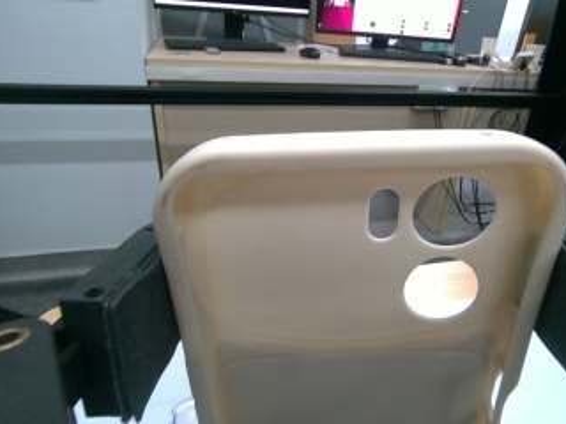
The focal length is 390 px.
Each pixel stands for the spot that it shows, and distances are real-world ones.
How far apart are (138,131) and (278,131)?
47.3 centimetres

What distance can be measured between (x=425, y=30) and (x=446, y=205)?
2.573 ft

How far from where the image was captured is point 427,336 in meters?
0.085

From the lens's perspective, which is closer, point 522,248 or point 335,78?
point 522,248

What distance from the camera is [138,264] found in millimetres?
75

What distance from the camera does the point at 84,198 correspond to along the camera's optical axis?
4.479 feet

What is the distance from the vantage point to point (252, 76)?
4.162 feet

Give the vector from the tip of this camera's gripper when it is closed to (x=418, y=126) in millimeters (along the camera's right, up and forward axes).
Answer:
(524, 351, 1383)

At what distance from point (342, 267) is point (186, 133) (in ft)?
4.452

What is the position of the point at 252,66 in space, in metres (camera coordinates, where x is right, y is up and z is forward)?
(-0.099, 0.482, 1.277)

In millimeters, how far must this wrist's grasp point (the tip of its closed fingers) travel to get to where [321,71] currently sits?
1293

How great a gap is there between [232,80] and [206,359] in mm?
1279

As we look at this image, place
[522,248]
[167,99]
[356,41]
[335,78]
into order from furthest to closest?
1. [356,41]
2. [335,78]
3. [167,99]
4. [522,248]

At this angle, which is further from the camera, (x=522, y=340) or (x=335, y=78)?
(x=335, y=78)

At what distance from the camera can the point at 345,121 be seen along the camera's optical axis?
143.5 cm

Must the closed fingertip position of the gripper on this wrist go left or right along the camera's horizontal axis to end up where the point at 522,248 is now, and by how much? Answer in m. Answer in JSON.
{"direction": "right", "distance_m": 0.031}

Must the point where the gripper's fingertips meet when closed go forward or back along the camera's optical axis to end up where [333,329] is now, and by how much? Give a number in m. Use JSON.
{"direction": "back", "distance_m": 0.028}

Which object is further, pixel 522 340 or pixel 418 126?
pixel 418 126

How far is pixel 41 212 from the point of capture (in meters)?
1.364

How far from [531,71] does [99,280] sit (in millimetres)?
1863

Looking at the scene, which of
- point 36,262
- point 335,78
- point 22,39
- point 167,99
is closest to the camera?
point 167,99

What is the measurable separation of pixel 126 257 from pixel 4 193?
1506mm

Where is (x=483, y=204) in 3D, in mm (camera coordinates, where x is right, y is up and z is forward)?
(983, 39, 1798)

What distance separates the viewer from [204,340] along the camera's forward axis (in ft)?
0.276

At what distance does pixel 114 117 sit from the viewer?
1259 mm

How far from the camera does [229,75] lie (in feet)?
4.120

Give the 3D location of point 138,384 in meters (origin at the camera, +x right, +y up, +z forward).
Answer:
(-0.026, -0.032, 0.073)
